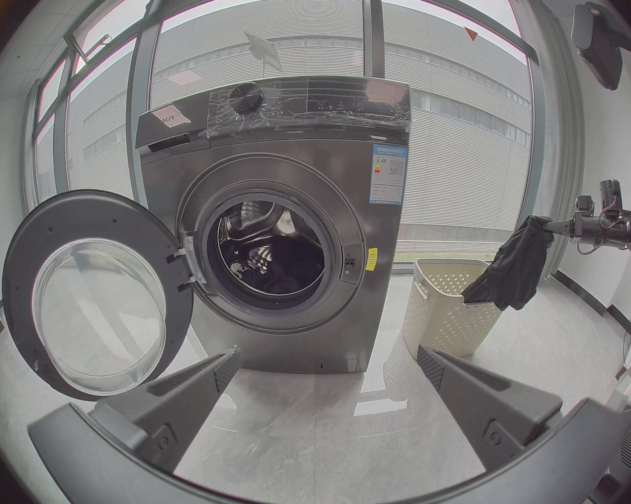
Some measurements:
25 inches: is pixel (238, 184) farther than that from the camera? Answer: No.
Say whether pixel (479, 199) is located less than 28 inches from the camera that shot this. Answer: No.
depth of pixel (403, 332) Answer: Looks like 29.1 inches.
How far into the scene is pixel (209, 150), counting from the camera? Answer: 12.3 inches, roughly.
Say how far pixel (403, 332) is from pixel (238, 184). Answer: I get 32.5 inches.
